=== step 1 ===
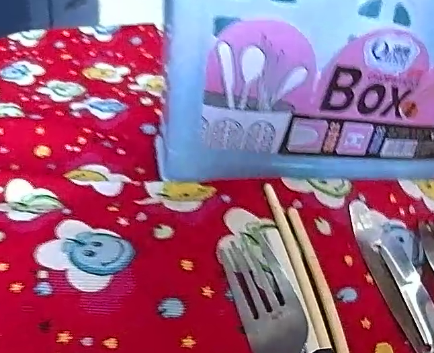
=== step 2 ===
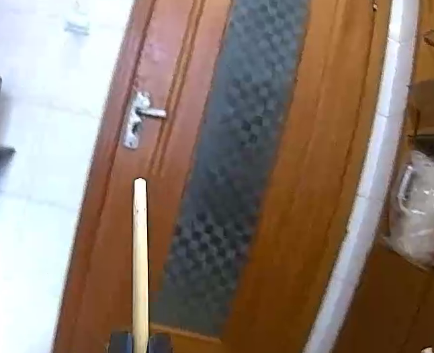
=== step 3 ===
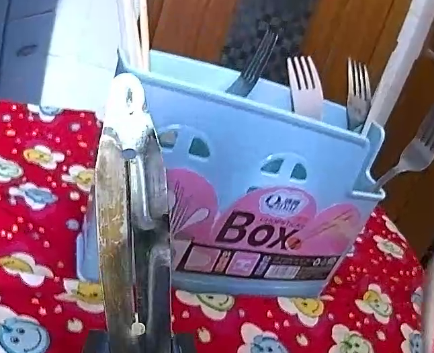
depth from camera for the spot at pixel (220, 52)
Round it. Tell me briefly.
I'd say 140cm.

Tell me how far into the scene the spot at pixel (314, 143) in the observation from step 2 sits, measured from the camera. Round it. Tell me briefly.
Roughly 135cm.

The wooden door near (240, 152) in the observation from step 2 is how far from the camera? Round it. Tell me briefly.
132cm from the camera.

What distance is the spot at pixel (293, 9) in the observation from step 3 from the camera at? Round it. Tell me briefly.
I'd estimate 133cm.

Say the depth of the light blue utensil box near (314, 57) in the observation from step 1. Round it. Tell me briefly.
It's about 18cm away.

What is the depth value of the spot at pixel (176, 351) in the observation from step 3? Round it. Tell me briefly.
Looks like 10cm.

